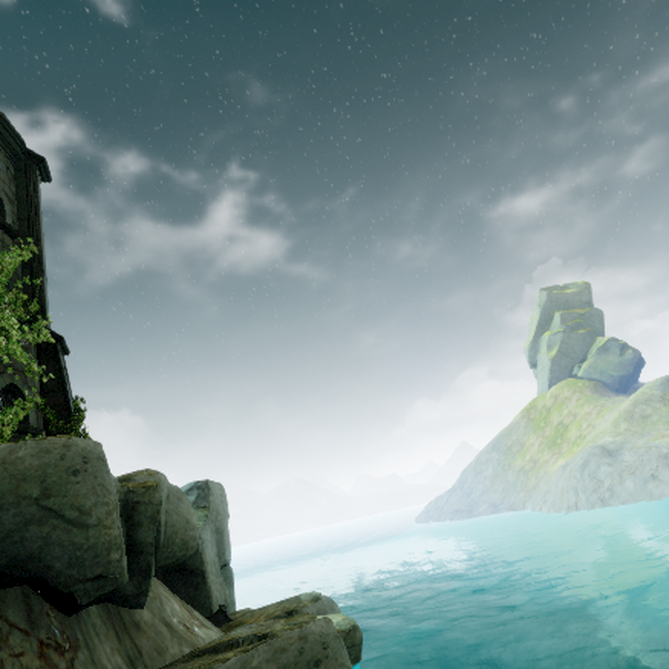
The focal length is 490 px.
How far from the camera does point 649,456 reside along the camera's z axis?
31.0m

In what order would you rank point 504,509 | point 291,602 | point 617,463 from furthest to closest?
point 504,509 > point 617,463 > point 291,602

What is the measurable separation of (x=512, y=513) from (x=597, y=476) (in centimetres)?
1521

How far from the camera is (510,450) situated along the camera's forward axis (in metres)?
55.9

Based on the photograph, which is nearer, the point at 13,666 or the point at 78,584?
the point at 13,666

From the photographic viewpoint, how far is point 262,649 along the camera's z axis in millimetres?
7185

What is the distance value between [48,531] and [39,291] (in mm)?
7786

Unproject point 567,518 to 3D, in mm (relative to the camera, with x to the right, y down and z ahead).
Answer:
(16016, 12857, 32987)

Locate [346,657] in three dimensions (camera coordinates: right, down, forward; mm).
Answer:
(219, 5691, 8031)

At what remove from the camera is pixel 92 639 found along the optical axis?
737 cm

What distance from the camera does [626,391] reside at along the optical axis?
2120 inches

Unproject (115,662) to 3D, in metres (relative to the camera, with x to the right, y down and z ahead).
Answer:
(-3.58, 5.39, 7.40)

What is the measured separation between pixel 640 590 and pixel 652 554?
296 centimetres

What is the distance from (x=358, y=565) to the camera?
5510 centimetres

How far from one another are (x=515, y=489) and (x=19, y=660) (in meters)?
49.7

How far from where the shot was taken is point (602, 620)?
2298cm

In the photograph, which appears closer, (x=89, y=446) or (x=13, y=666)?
(x=13, y=666)

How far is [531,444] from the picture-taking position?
53.1 m

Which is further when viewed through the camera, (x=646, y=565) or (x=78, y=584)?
(x=646, y=565)

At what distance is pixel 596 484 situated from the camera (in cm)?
3270

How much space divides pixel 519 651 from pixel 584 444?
2173cm

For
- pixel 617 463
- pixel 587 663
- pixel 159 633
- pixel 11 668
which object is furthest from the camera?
pixel 617 463

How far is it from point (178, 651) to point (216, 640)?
37.1 inches
